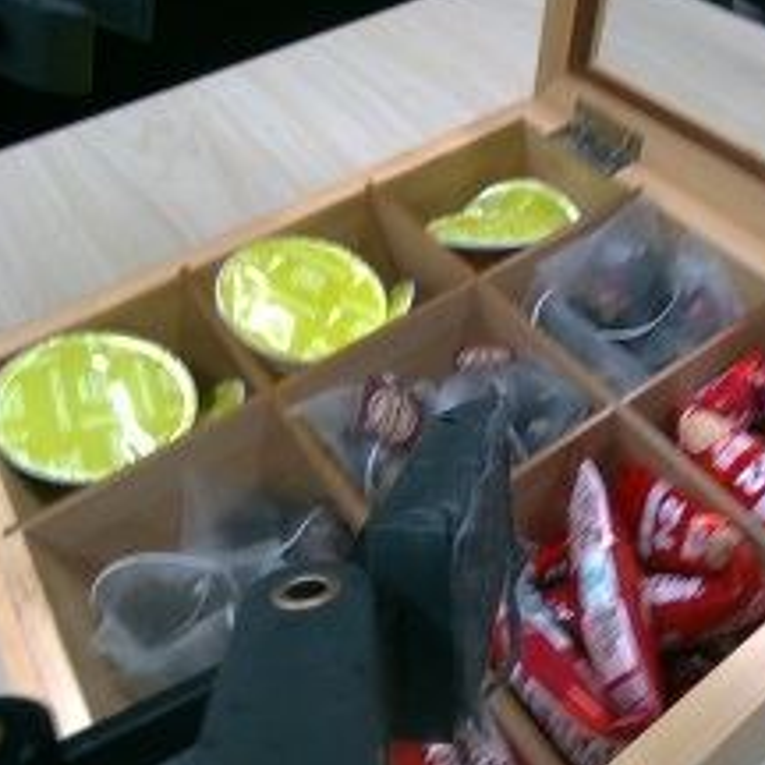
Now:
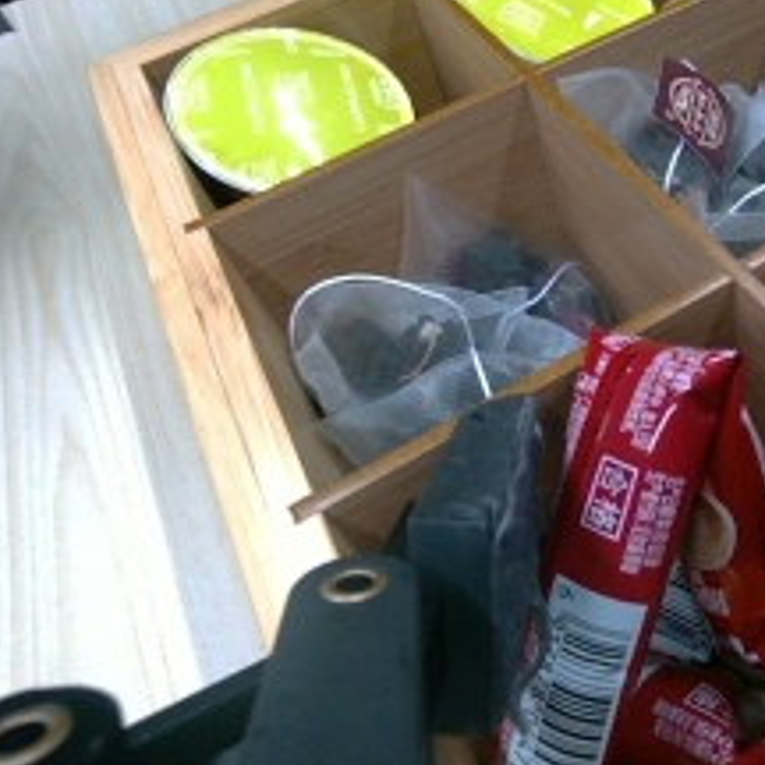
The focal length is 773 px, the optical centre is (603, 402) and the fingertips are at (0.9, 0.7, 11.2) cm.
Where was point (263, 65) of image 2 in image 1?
[70, 370]
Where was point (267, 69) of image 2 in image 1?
[73, 373]
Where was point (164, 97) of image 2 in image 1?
out of view
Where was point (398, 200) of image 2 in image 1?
[178, 485]
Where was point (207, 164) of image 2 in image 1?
[20, 462]
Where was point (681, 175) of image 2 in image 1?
[379, 465]
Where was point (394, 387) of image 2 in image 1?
[174, 637]
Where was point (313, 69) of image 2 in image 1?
[111, 368]
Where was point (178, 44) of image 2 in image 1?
out of view
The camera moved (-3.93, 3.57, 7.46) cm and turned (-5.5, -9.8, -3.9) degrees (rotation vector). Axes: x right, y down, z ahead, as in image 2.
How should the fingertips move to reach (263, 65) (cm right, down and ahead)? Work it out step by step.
Match in image 1: (70, 370)
Lens distortion: small
With the camera's turn undone = (70, 370) rotated by (5.5, 9.8, 3.9) degrees = (247, 273)
Disparity in y = 273 - 65 = 208 px
Pixels from centre = 273 - 402 = -129 px
Depth = (focal length · move down - pixels from centre · move ahead) / disparity = (773 · 3.57 - (-129) · 7.46) / 208 = (2759.61 - (-962.34)) / 208 = 3721.95 / 208 = 17.9 cm
Right of the camera ≈ -8.0 cm
Down from the camera ≈ -7.9 cm
From the fingertips = (right, down, depth) - fingertips = (-8.0, -7.9, 17.9) - (0.9, 0.7, 11.2) = (-8.9, -8.6, 6.7) cm
Would the fingertips close on that exact spot? no
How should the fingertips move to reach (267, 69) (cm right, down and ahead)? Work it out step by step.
Match in image 1: (73, 373)
Lens distortion: small
With the camera's turn undone = (73, 373) rotated by (5.5, 9.8, 3.9) degrees = (250, 275)
Disparity in y = 275 - 69 = 206 px
Pixels from centre = 275 - 402 = -127 px
Depth = (focal length · move down - pixels from centre · move ahead) / disparity = (773 · 3.57 - (-127) · 7.46) / 206 = (2759.61 - (-947.42)) / 206 = 3707.03 / 206 = 18.0 cm
Right of the camera = (x - centre x) · depth / focal length = (267 - 603) · 18.0 / 773 = -7.8 cm
Down from the camera = (y - centre y) · depth / focal length = (69 - 402) · 18.0 / 773 = -7.8 cm
From the fingertips = (right, down, depth) - fingertips = (-7.8, -7.8, 18.0) - (0.9, 0.7, 11.2) = (-8.7, -8.5, 6.8) cm
Would the fingertips close on that exact spot? no
